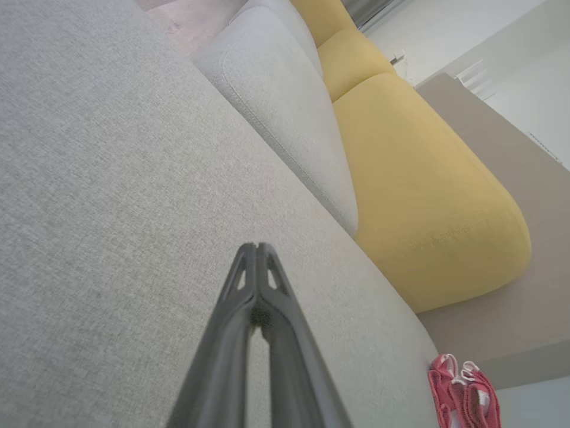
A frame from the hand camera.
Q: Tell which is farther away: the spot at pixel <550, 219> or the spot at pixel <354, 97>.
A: The spot at pixel <354, 97>
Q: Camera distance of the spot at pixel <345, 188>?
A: About 79.5 centimeters
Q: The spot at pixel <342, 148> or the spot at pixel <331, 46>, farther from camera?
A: The spot at pixel <331, 46>
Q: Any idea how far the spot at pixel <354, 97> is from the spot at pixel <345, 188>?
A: About 86.9 centimeters
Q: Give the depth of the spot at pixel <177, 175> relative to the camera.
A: About 22.6 centimeters
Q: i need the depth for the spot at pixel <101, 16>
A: About 25.6 centimeters
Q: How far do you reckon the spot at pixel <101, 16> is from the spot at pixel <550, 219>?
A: About 114.8 centimeters
